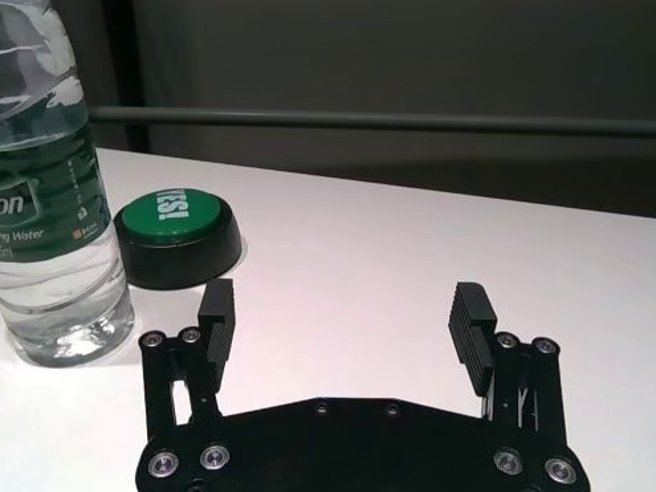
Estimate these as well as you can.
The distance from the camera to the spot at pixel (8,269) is 23.3 cm.
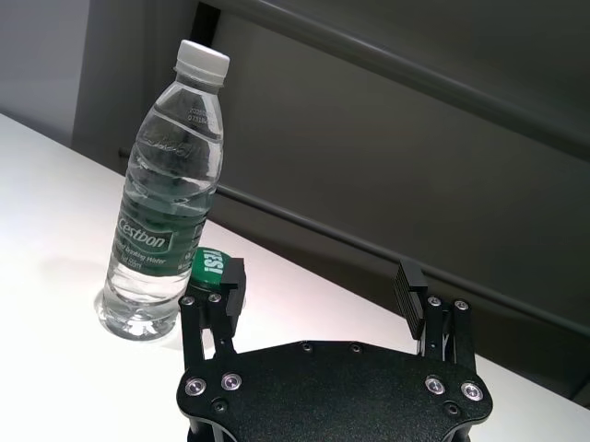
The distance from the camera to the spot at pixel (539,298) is 95.8 cm.
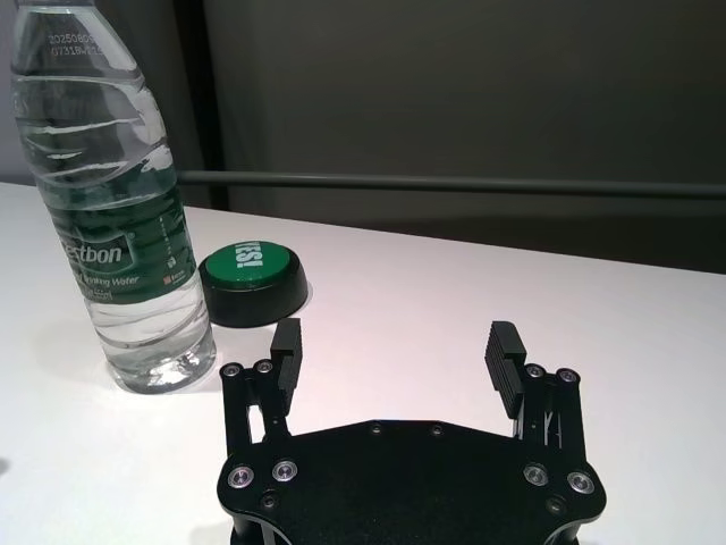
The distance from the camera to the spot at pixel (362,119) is 87.4 cm.
